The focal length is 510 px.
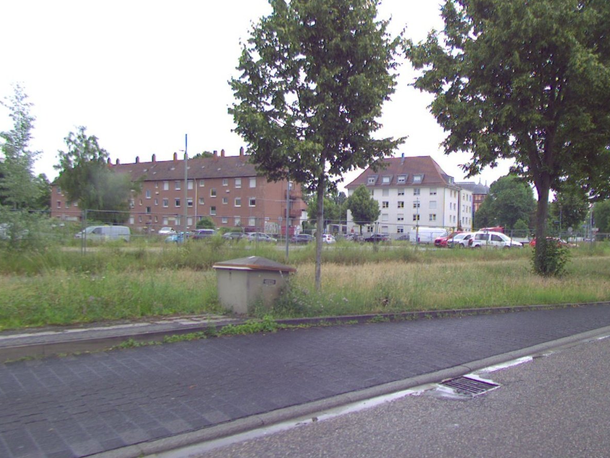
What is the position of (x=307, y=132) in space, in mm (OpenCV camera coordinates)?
(67, -1995, 11162)

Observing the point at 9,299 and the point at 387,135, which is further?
the point at 387,135

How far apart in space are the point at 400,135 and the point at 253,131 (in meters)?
3.65

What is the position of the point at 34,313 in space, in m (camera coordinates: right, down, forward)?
(-3.92, 1.19, 7.75)

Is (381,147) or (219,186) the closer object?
(381,147)

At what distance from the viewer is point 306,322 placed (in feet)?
26.8

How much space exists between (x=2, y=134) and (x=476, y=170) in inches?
648

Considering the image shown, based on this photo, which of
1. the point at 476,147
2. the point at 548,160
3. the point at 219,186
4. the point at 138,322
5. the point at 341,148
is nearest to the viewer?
the point at 138,322

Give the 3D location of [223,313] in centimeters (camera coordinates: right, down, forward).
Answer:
(-132, 133, 848)

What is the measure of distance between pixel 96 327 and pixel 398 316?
15.7 ft

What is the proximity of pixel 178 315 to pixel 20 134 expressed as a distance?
12466mm

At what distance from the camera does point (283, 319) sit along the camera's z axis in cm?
801

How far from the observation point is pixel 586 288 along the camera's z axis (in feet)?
45.2

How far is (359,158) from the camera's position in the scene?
34.3ft

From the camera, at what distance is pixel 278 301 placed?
28.4ft

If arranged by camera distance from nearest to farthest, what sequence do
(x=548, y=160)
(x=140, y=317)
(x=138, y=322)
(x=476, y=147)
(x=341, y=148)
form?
(x=138, y=322) → (x=140, y=317) → (x=341, y=148) → (x=476, y=147) → (x=548, y=160)

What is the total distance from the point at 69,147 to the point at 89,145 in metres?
2.69

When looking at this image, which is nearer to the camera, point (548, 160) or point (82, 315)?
point (82, 315)

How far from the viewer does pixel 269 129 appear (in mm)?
10098

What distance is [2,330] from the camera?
6.98 meters

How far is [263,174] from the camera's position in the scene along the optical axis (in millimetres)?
10521

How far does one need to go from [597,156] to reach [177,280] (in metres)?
16.6

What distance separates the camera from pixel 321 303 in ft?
28.1
